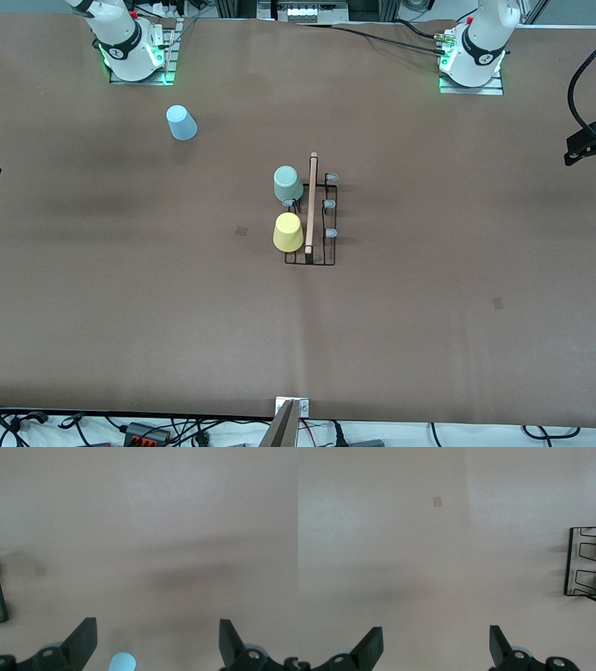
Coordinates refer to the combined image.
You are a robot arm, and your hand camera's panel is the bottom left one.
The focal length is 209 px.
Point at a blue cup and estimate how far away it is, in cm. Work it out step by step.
Position in the image: (122, 665)
Edge pixels: (110, 663), (136, 663)
Size in the image = 136 - 110 = 26 px
Physical size ≈ 7.5 cm
Distance from the camera = focal length * physical size / size in the image = 209 * 7.5 / 26 = 60.3 cm
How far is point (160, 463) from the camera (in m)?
0.54
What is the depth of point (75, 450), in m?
0.53
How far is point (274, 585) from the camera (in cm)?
58.3
